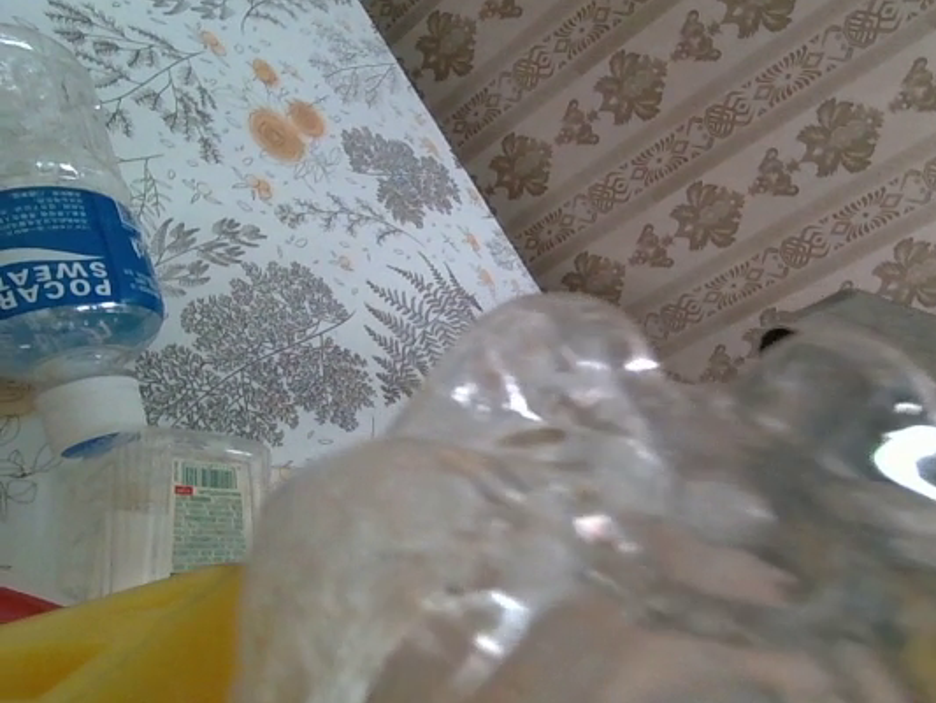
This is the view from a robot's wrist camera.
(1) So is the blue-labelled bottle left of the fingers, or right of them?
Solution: left
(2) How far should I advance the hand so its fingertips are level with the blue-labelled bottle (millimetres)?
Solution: 146
